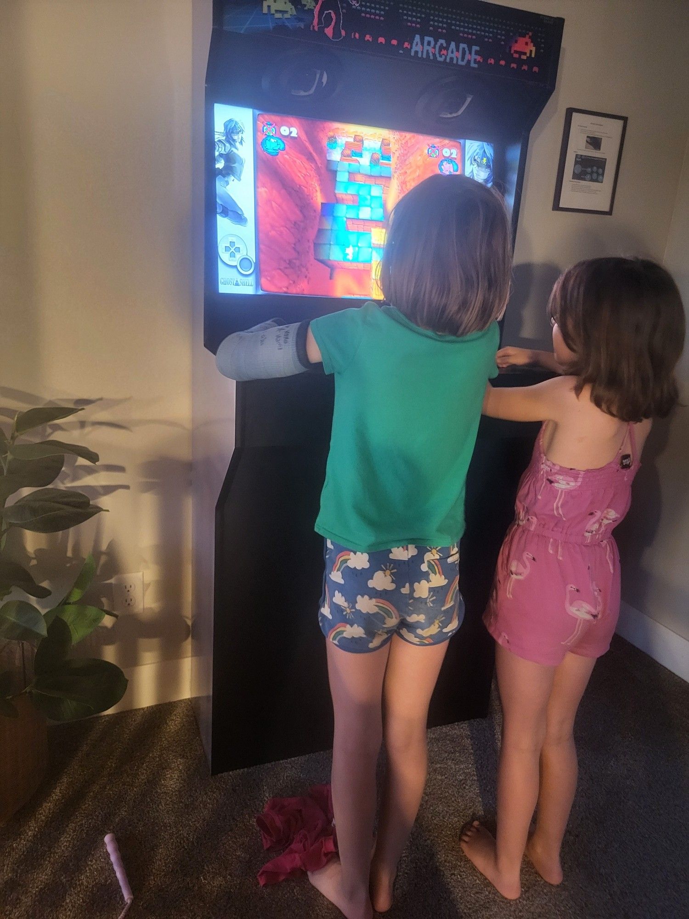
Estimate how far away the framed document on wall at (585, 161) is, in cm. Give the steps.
Endpoints: (596, 111), (581, 212)
Actual size ≈ 32.7 cm
Apparent size = √((596 − 581)² + (212 − 111)²) = 102 px
Focal length ≈ 630 px
Depth = focal length × actual size / apparent size = 630 × 32.7 / 102 = 202.0 cm
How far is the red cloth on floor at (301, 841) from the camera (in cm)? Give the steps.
Endpoints: (329, 784), (260, 885)
Actual size ≈ 28.7 cm
Apparent size = √((329 − 260)² + (885 − 784)²) = 122 px
Depth = focal length × actual size / apparent size = 630 × 28.7 / 122 = 148.2 cm
